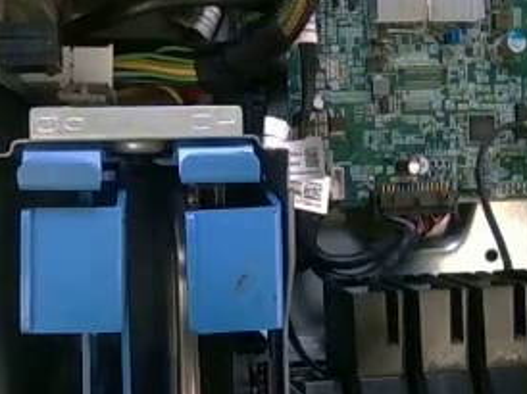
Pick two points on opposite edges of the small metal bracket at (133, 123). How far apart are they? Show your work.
True size ≈ 4.4 cm
Edges: (29, 123), (243, 123)
Size in the image = 243 - 29 = 214 px
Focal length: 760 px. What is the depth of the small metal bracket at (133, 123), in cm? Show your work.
Distance = focal length × true size / size in the image = 760 × 4.4 / 214 = 15.6 cm
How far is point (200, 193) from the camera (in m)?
0.160
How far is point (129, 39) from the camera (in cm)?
24.8
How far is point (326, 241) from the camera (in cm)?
29.7
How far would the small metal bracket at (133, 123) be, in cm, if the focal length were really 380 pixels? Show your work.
Distance = focal length × true size / size in the image = 380 × 4.4 / 214 = 7.8 cm
